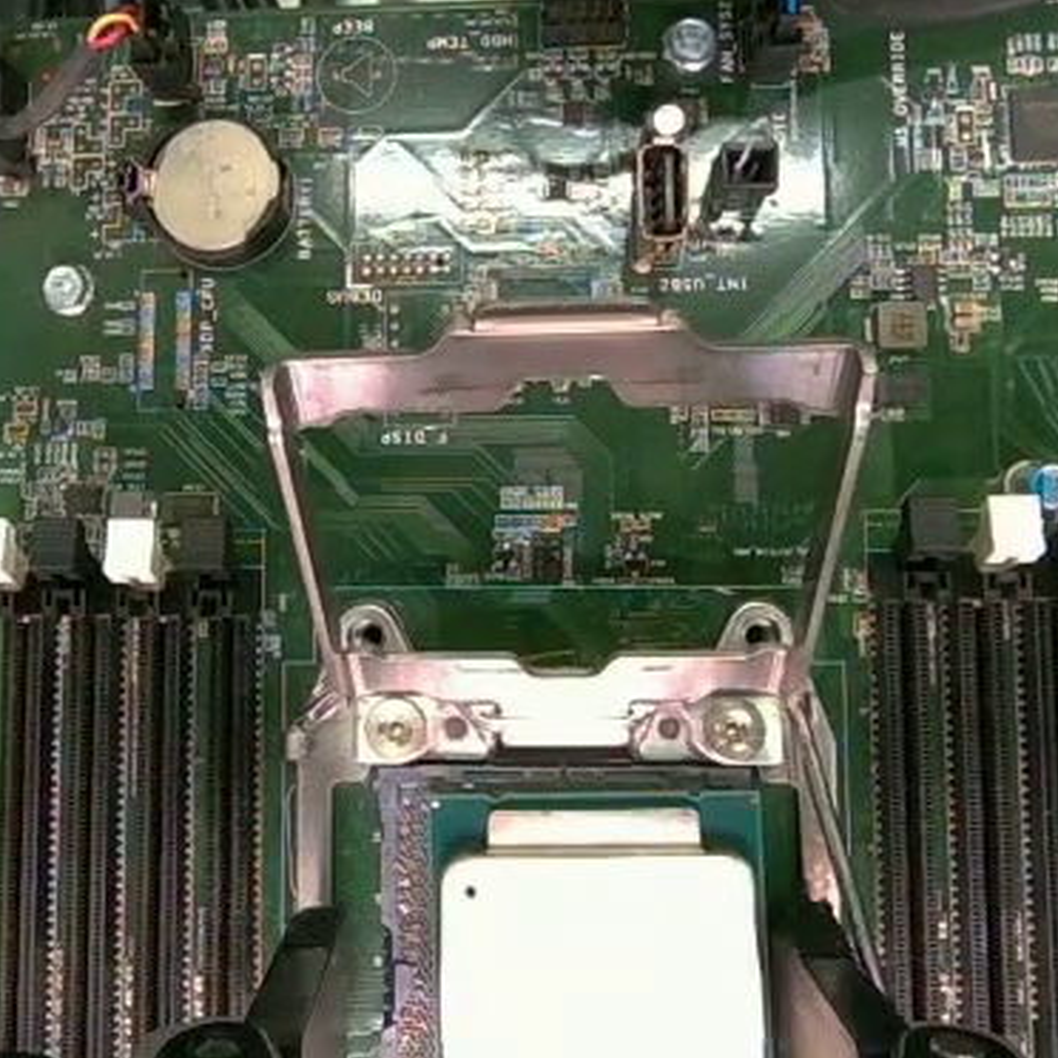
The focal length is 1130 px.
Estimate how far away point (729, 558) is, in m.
0.16
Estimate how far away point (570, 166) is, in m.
0.17
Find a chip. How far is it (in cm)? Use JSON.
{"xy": [1050, 120], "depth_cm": 16.4}
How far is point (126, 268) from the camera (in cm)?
17.2
